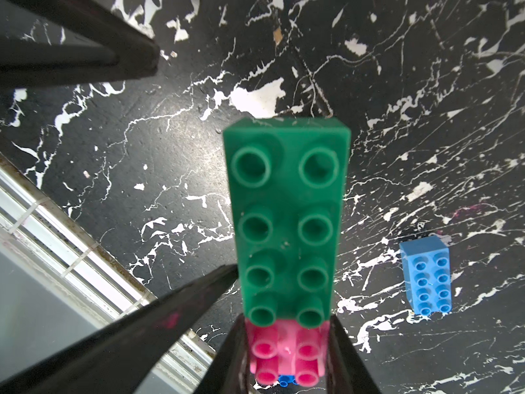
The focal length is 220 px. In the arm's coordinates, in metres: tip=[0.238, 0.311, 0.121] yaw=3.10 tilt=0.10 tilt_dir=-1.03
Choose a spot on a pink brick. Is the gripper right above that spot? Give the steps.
Pink brick: pixel (286, 348)
Where the gripper would land: (291, 325)
Offset right in the picture ≈ -0.001 m
Offset up in the picture ≈ 0.003 m
Picture right, in the arm's axes = (cos(yaw), sin(yaw)) = (cos(3.10), sin(3.10)) = (-0.999, 0.042)
Picture up, in the arm's axes = (-sin(yaw), cos(yaw)) = (-0.042, -0.999)
Move = offset right × picture right + offset up × picture up = -0.001 × (-0.999, 0.042) + 0.003 × (-0.042, -0.999) = (0.001, -0.003) m
New position = tip + move = (0.238, 0.311) + (0.001, -0.003) = (0.239, 0.308) m
Length of the move = √(0.001² + (-0.003)²) = 0.003 m
Lined up (within 0.02 m)? 0.003 < 0.02, so yes
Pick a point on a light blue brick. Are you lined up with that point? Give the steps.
Light blue brick: pixel (424, 252)
Where the gripper would land: (291, 325)
Offset right in the picture ≈ 0.105 m
Offset up in the picture ≈ -0.022 m (measured in the arm's xy plane; from this camera angle, the point appears above the landing spot)
Picture right, in the arm's axes = (cos(yaw), sin(yaw)) = (cos(3.10), sin(3.10)) = (-0.999, 0.042)
Picture up, in the arm's axes = (-sin(yaw), cos(yaw)) = (-0.042, -0.999)
Move = offset right × picture right + offset up × picture up = 0.105 × (-0.999, 0.042) + (-0.022) × (-0.042, -0.999) = (-0.104, 0.026) m
New position = tip + move = (0.238, 0.311) + (-0.104, 0.026) = (0.134, 0.337) m
Length of the move = √((-0.104)² + 0.026²) = 0.107 m
Lined up (within 0.02 m)? 0.107 ≥ 0.02, so no
